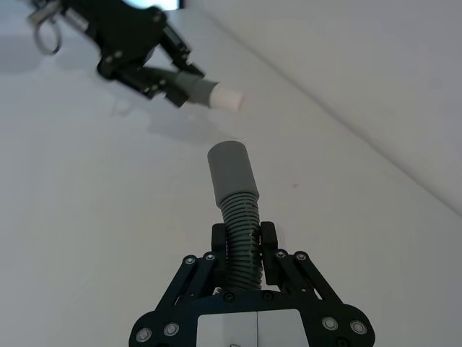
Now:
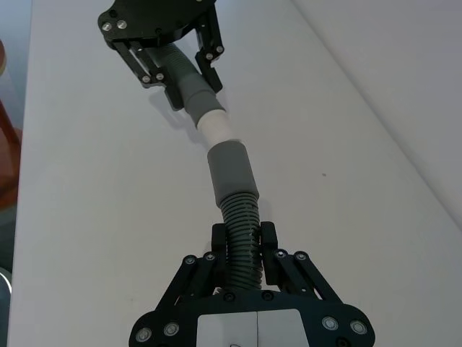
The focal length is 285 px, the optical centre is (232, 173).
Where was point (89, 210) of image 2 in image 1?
[54, 311]
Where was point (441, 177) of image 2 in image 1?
[392, 157]
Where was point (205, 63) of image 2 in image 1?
moved
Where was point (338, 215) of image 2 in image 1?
[309, 227]
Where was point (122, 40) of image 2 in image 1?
moved
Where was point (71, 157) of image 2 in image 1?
[22, 262]
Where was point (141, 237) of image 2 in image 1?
[116, 321]
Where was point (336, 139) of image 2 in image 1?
[284, 154]
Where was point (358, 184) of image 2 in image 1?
[318, 190]
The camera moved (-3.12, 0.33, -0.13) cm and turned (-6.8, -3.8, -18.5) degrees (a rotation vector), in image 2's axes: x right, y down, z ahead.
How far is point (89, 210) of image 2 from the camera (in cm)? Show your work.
Match in image 1: (54, 311)
Lens distortion: small
Without the rotation = (54, 311) rotated by (6.8, 3.8, 18.5) degrees = (58, 213)
Disparity in x = 58 - 89 = -31 px
Pixels from centre = 58 - 232 = -174 px
Depth = (focal length * move right - pixels from centre * move ahead) / disparity = (285 * (-3.12) - (-174) * (-0.13)) / (-31) = (-889.2 - 22.62) / (-31) = -911.82 / (-31) = 29.4 cm
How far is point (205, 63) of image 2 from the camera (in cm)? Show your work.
Match in image 1: it moved, so can't triangulate
Estimated depth ≈ 22.9 cm
